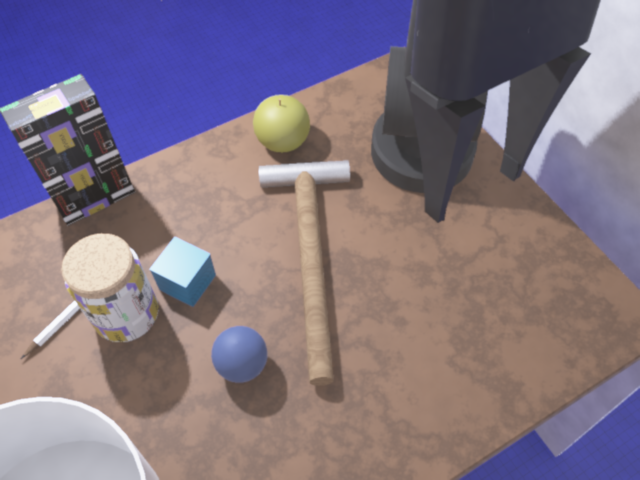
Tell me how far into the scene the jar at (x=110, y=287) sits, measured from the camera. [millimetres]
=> 613mm
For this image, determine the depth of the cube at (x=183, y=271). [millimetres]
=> 697mm
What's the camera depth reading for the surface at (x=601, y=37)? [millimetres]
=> 709mm
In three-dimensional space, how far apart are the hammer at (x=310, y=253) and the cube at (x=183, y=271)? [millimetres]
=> 141mm
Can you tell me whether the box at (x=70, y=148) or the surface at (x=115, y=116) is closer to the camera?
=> the box at (x=70, y=148)
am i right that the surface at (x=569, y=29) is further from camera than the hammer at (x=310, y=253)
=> nope
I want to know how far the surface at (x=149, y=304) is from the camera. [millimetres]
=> 685mm
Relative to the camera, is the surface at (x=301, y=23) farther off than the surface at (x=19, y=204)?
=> yep
